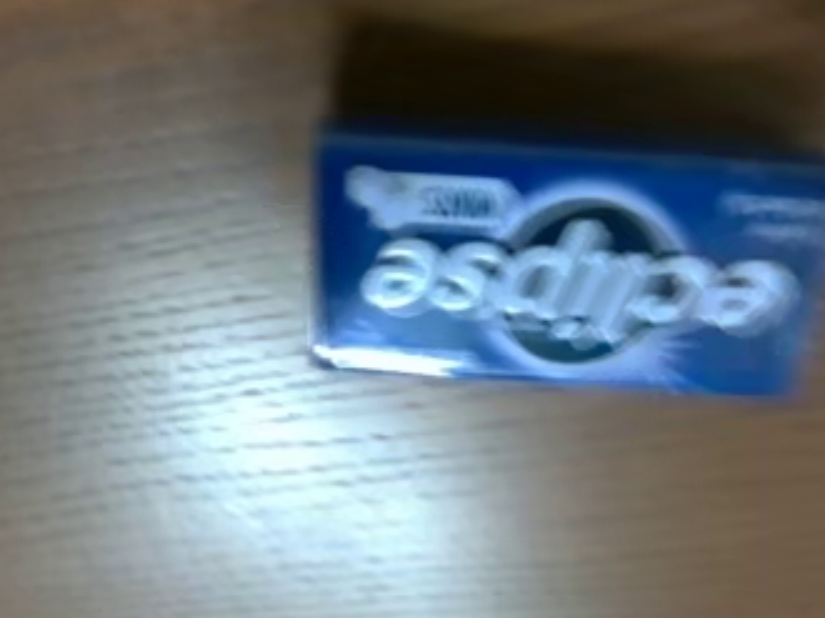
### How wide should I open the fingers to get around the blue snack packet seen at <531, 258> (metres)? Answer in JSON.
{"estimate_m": 0.036}

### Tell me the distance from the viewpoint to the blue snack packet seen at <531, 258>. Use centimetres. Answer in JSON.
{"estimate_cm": 12.1}

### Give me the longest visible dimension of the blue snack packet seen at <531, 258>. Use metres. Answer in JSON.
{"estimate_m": 0.075}

